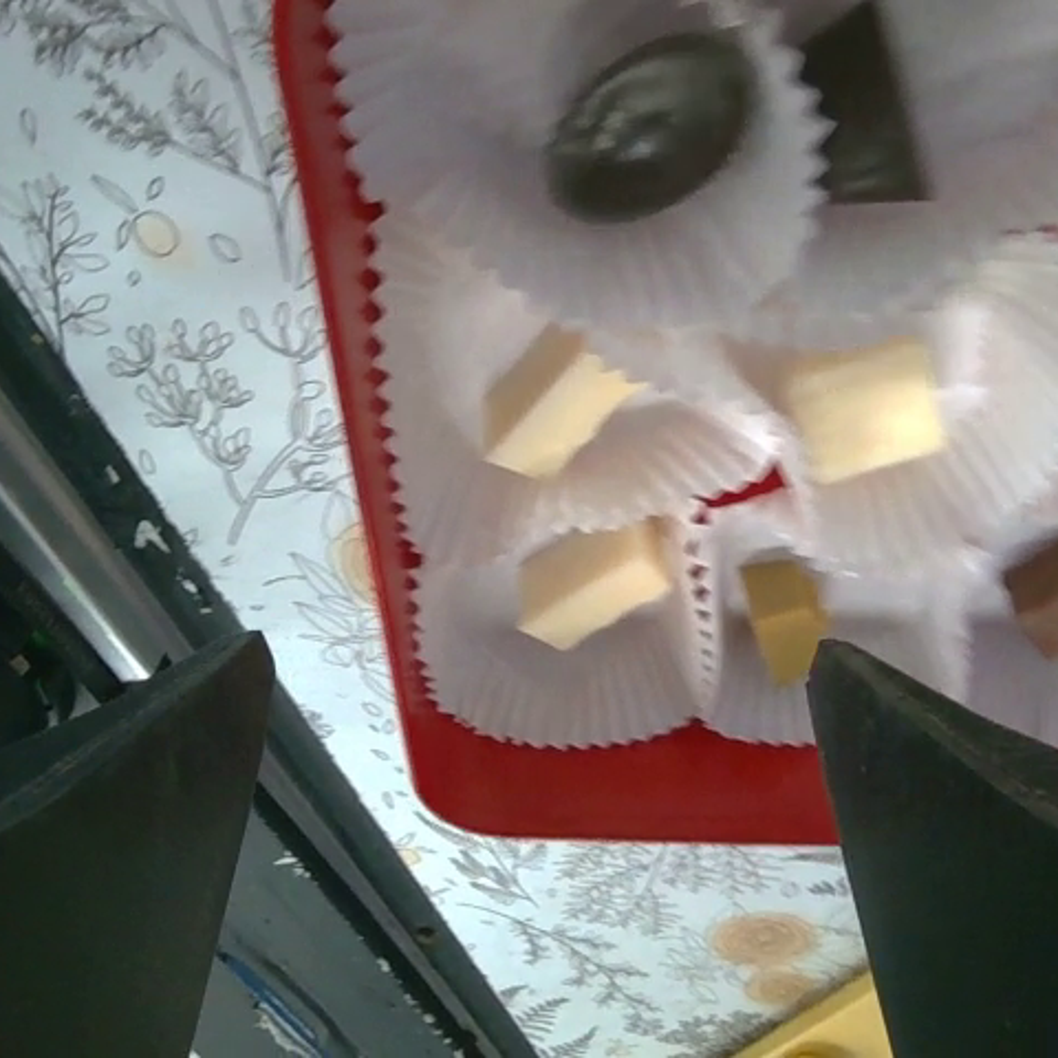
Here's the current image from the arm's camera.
1. The chocolate is how far from the camera?
A. 97 mm B. 153 mm
B
2. I'm about to grab the chocolate. How wide is it?
A. 6 mm B. 24 mm C. 3 mm D. 12 mm
B
3. Next: overall length of the chocolate.
A. 37 mm B. 19 mm C. 10 mm
A
4. Need depth of the red box from the camera.
A. 88 mm B. 139 mm C. 221 mm
C
